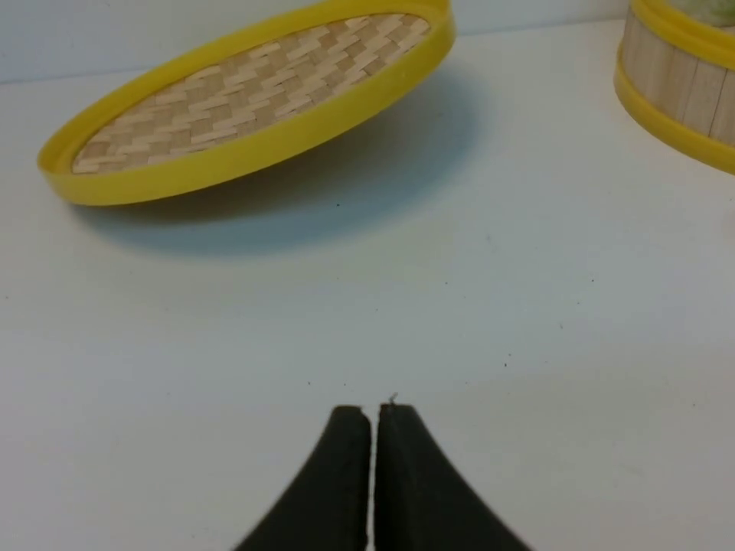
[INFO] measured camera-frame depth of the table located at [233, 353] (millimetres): 318
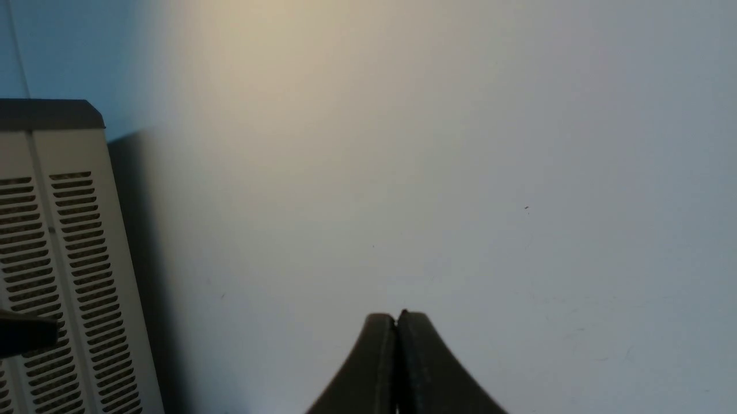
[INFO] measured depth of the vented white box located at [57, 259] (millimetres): 704
